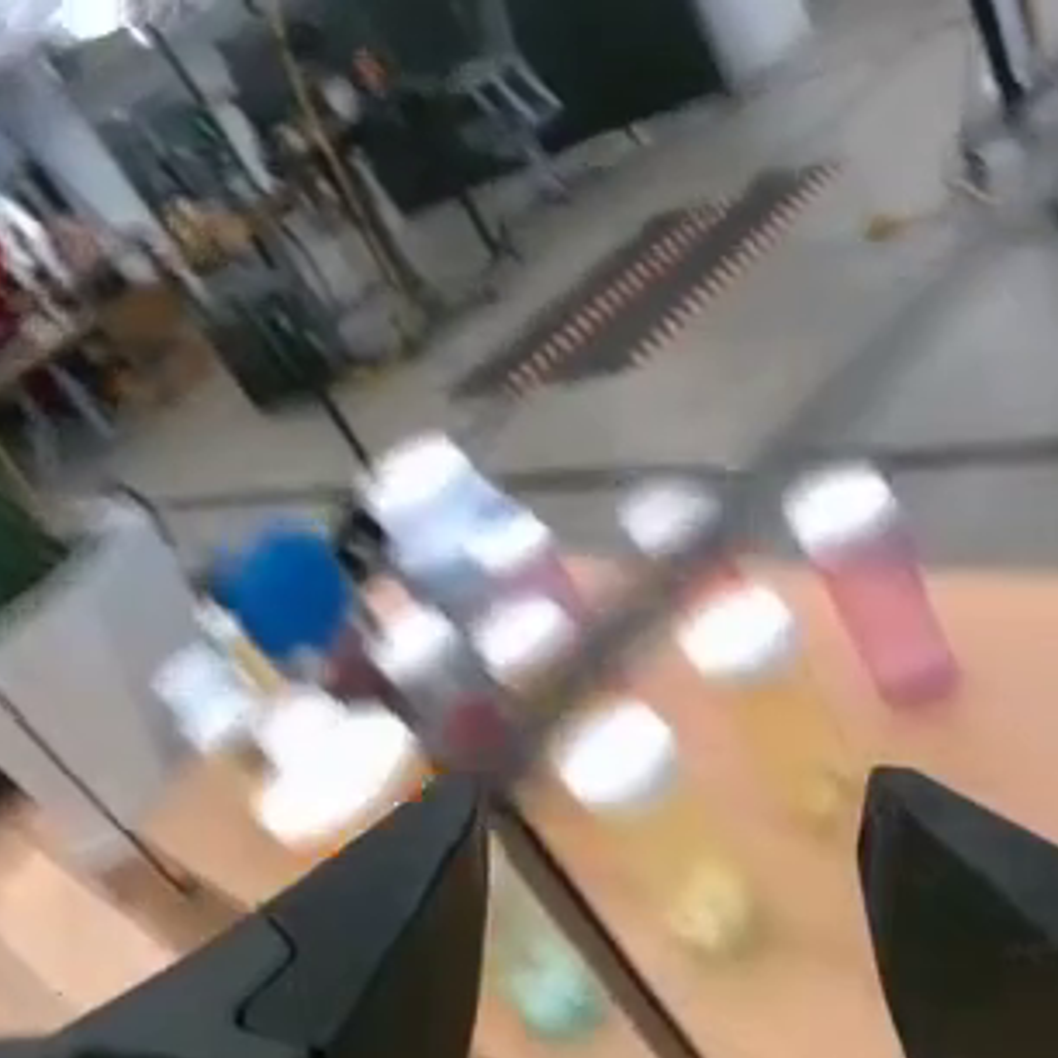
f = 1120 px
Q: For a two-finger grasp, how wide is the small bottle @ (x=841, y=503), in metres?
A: roughly 0.024 metres
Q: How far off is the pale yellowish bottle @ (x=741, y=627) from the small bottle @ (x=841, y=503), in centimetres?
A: roughly 4.9 centimetres
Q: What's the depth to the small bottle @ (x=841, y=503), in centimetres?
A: roughly 29.0 centimetres
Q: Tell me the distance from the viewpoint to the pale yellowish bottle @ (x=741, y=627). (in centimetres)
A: roughly 26.8 centimetres
